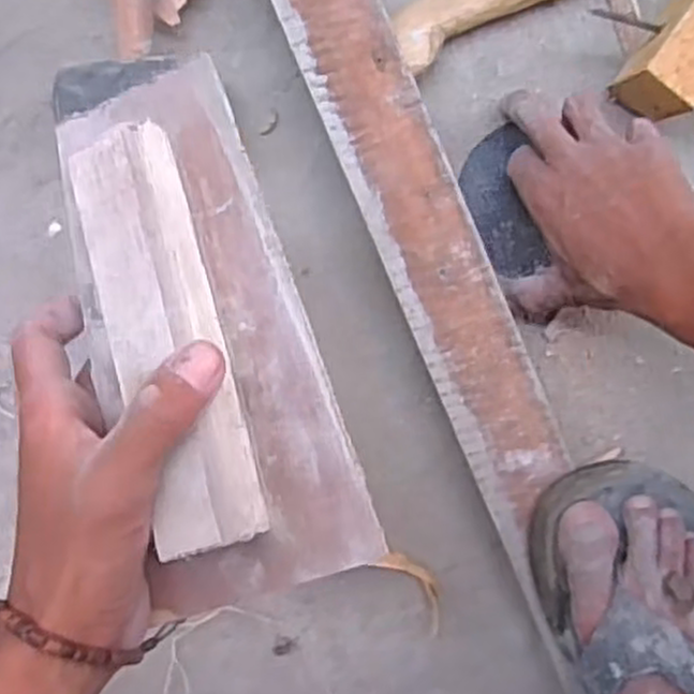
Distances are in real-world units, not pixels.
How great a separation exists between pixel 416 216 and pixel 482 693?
32.1 cm

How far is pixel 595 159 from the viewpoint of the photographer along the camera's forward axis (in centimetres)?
44.3

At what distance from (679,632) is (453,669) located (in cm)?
16.2

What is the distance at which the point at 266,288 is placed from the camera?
0.33 m

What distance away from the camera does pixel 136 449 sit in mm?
278

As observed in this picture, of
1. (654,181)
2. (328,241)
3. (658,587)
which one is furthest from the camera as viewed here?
(328,241)

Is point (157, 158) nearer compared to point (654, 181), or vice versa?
point (157, 158)

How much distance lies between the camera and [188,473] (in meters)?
0.29

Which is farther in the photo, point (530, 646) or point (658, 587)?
point (530, 646)

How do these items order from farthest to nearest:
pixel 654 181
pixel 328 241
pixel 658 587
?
pixel 328 241
pixel 658 587
pixel 654 181

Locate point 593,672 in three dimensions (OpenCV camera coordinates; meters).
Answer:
(0.137, 0.179, 0.460)

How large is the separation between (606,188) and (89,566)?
1.023 feet

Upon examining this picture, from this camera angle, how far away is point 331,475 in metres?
0.31

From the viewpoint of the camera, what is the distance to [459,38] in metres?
0.51

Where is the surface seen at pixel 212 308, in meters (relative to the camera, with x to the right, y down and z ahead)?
(-0.053, -0.016, 0.330)

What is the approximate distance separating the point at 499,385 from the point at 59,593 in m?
0.28

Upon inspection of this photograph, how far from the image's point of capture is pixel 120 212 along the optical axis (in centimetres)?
30.7

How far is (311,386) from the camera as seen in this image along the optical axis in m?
0.32

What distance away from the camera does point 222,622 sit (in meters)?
0.55

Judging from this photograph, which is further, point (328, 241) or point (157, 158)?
point (328, 241)

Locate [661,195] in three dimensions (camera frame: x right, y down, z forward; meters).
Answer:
(0.162, -0.078, 0.414)

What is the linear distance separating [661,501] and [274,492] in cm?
26.4

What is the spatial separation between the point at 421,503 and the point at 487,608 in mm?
84
